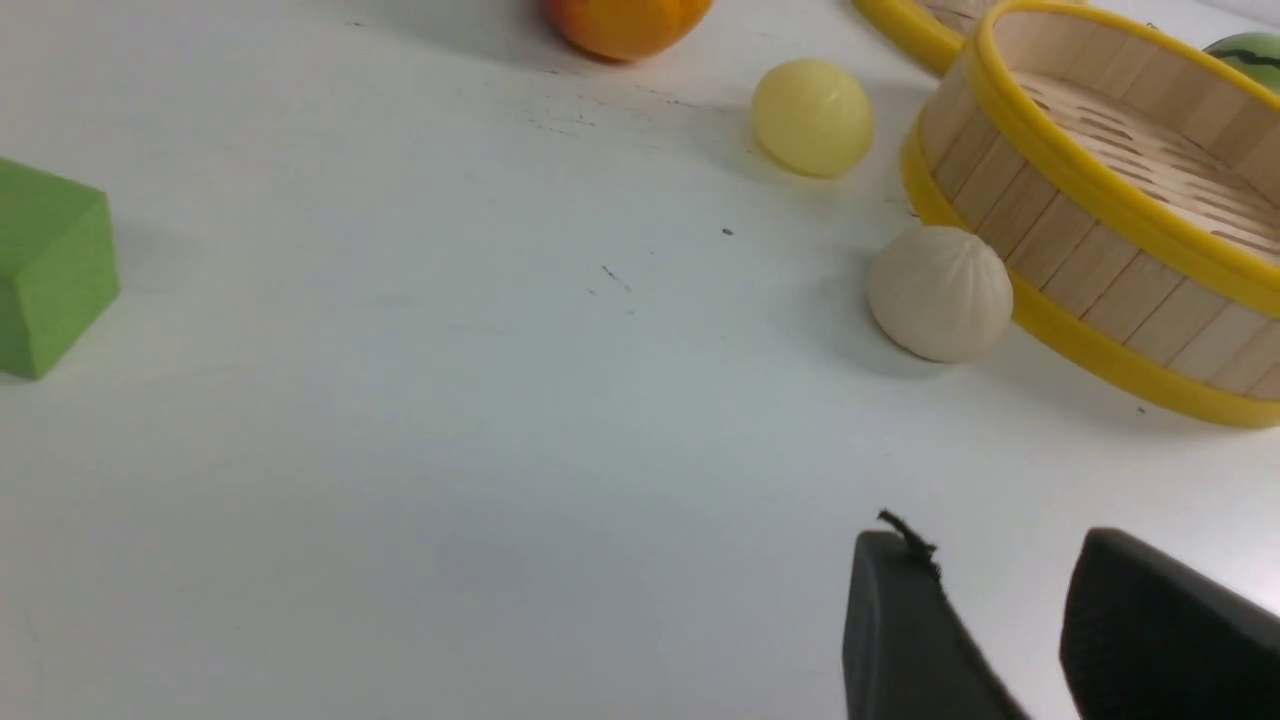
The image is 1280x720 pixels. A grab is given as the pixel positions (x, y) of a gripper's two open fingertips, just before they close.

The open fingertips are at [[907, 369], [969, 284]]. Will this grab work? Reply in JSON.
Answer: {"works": true}

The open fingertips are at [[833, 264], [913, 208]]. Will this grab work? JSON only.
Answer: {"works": false, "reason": "slips"}

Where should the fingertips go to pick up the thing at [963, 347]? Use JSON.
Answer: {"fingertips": [[881, 241], [988, 379]]}

